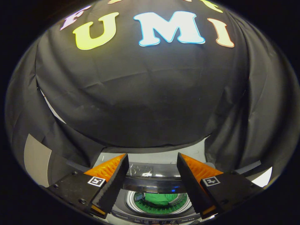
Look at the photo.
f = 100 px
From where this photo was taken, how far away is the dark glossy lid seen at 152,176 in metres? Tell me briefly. Somewhere near 0.270 metres.
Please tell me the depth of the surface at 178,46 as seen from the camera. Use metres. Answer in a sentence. It's 0.425 metres away.
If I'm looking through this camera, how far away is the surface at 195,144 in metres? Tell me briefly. 1.060 metres.
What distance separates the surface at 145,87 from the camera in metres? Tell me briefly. About 0.602 metres.
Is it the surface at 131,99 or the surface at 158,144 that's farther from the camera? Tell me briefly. The surface at 158,144.
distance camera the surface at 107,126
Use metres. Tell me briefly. Around 0.830 metres.
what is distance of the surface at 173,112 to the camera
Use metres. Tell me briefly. 0.730 metres, roughly.
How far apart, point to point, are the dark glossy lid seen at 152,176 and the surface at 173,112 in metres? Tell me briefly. Roughly 0.543 metres.
